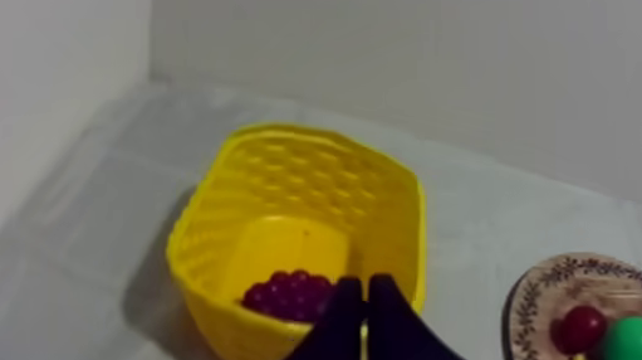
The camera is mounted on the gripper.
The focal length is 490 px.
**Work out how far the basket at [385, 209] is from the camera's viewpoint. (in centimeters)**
~47.6 centimeters

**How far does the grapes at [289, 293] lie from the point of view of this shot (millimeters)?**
~394 millimeters

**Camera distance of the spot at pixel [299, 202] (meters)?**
~0.516 meters

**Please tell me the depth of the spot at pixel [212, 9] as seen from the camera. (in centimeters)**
~66.5 centimeters

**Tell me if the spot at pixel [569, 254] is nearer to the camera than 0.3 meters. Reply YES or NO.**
NO

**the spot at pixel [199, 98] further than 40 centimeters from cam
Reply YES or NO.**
YES

